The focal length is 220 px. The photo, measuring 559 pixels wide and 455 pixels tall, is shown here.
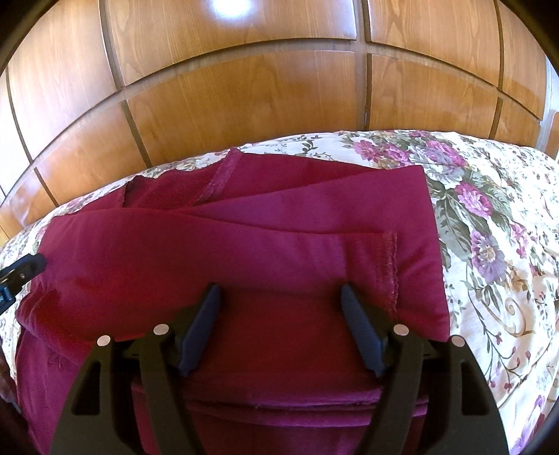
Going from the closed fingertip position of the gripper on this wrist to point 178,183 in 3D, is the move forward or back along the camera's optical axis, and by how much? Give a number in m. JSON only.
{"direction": "forward", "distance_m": 0.045}

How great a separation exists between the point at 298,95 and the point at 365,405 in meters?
0.336

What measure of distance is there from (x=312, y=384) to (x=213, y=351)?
0.156 feet

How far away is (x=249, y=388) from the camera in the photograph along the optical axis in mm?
71

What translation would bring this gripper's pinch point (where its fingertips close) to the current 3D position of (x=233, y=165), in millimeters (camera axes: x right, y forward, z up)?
(-39, 39, 94)

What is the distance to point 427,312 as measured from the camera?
3.47 inches

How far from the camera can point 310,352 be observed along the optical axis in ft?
0.286

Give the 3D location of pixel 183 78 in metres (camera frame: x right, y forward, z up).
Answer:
(-0.136, 0.220, 0.220)

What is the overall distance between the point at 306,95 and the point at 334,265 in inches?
10.33

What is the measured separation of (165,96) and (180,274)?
0.924ft

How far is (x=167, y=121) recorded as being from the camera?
265 mm

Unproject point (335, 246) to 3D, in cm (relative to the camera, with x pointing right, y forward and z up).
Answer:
(3.1, 11.6, -0.6)

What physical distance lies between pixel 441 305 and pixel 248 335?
10.4 centimetres

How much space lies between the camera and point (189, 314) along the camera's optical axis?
8.1 cm

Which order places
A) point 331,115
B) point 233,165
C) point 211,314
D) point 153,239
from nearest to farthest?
1. point 211,314
2. point 153,239
3. point 233,165
4. point 331,115

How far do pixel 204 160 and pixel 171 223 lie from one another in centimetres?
13.7

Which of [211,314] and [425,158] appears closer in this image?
[211,314]

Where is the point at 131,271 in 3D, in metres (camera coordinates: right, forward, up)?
(-0.094, 0.112, -0.023)

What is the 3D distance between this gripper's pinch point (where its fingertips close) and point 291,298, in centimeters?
1.8

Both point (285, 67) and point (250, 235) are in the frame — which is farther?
point (285, 67)

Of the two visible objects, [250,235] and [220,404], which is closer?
[220,404]

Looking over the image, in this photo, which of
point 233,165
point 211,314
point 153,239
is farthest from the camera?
point 233,165

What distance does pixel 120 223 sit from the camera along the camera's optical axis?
0.125 meters

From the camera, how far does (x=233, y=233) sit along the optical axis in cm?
11.7

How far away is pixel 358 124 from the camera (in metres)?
0.296

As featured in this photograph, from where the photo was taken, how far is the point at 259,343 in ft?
0.306

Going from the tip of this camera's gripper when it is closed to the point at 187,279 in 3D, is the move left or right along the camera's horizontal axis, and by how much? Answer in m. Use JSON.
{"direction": "left", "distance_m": 0.052}
